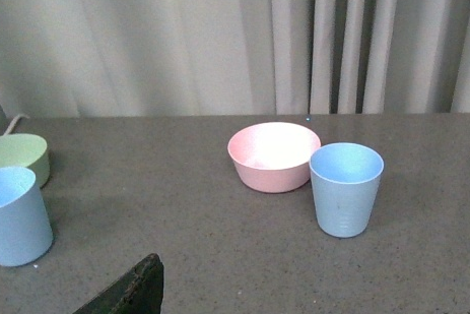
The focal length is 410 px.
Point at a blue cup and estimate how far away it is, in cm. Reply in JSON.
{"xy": [346, 168], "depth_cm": 45.9}
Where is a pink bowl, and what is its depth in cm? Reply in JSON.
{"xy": [271, 152], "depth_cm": 58.1}
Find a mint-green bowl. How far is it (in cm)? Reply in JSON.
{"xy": [14, 149], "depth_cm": 57.6}
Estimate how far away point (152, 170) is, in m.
0.562
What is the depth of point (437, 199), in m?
0.496
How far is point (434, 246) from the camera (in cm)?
42.8
